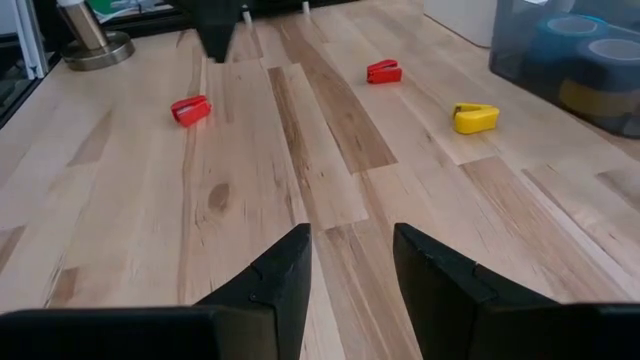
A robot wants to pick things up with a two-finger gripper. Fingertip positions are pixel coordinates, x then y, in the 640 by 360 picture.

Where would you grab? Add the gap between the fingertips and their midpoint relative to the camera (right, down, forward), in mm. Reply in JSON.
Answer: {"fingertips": [[349, 81], [416, 71]], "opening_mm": 82, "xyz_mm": [65, -123, 384]}

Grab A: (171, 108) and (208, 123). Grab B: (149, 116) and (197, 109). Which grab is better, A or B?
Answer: A

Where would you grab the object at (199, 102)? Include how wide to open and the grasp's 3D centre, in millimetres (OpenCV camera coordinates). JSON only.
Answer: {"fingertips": [[168, 116], [217, 111]], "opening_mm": 54, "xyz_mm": [-149, -73, 356]}

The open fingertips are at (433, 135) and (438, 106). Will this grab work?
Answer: No

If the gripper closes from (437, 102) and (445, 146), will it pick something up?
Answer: No

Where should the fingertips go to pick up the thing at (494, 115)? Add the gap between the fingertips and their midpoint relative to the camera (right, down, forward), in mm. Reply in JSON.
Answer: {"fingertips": [[458, 102], [476, 146]], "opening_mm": 72, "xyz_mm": [132, -55, 307]}

